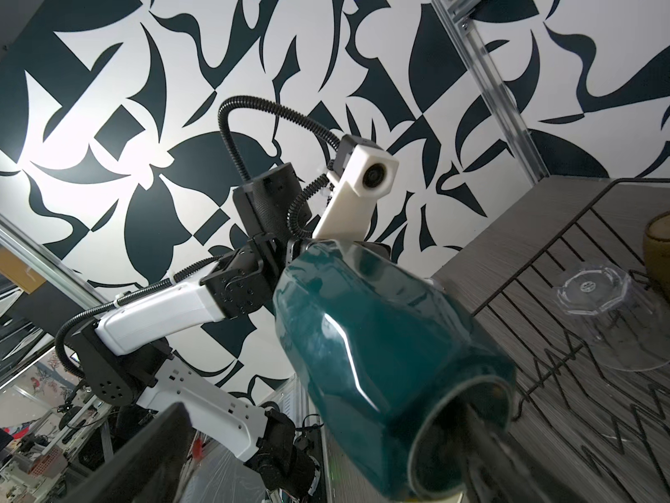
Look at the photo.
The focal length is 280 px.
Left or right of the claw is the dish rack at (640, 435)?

The dish rack at (640, 435)? right.

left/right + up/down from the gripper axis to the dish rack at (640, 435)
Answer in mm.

It's 320 mm right and 189 mm down.

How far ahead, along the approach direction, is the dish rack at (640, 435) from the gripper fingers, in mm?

109 mm from the fingertips.

